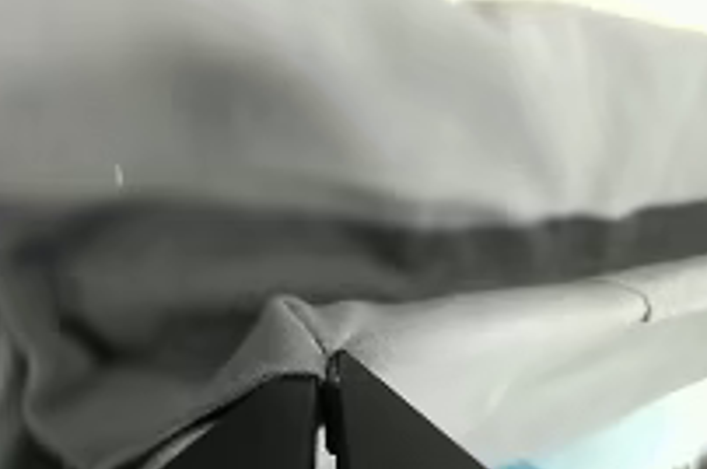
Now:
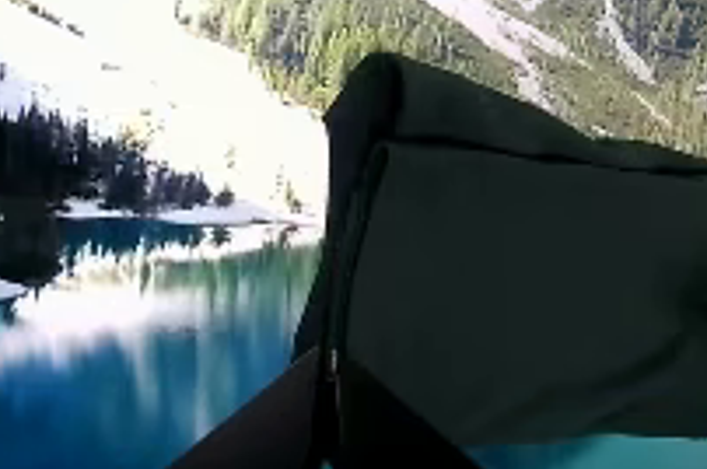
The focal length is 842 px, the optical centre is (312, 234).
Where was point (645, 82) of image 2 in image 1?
out of view
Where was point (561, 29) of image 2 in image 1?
out of view
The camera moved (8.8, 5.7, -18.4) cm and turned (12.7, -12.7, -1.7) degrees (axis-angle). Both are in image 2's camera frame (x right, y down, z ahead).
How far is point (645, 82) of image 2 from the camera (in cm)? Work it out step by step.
In image 1: out of view, so can't triangulate
Depth ≈ 57.5 cm
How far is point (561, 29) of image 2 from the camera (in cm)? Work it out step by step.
In image 1: out of view, so can't triangulate
Depth ≈ 53.7 cm
